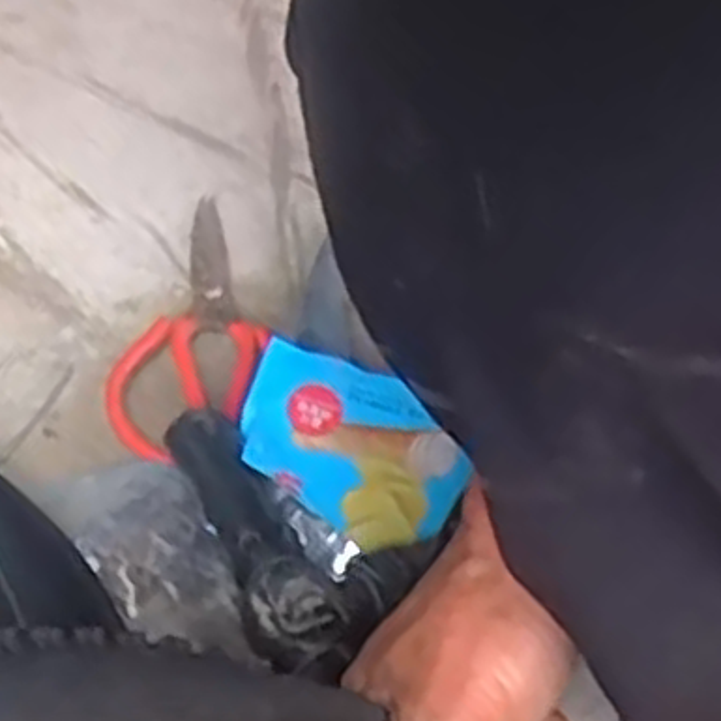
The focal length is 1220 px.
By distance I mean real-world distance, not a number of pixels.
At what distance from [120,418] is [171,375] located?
0.195ft

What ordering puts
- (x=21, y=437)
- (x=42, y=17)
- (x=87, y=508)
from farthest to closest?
(x=42, y=17) → (x=21, y=437) → (x=87, y=508)

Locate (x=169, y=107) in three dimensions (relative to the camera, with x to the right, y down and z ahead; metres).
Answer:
(-0.122, -0.161, 0.791)

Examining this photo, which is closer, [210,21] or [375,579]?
[375,579]

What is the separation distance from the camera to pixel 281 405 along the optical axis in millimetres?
577

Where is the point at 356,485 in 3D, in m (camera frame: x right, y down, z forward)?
(-0.002, 0.058, 0.558)

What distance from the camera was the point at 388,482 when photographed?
56.3 centimetres

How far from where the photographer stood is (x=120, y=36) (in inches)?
33.00

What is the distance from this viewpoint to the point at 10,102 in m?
0.761

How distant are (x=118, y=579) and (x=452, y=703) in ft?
0.738

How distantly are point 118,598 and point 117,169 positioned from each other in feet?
1.019

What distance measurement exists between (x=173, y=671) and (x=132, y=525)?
0.604 feet

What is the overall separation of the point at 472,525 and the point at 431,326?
19.3 centimetres

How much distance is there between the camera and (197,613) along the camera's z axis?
0.529m

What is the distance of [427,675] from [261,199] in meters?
0.462

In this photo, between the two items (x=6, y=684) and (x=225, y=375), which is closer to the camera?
(x=6, y=684)

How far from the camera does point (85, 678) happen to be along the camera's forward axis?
0.359 m

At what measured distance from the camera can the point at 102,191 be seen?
0.727m

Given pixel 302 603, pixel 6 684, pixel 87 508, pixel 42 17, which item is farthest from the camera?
pixel 42 17

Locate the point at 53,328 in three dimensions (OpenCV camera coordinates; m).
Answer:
(-0.170, -0.017, 0.677)

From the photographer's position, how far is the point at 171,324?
0.657 metres

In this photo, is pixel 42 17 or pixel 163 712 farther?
pixel 42 17

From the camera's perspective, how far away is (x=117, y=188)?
0.731 metres
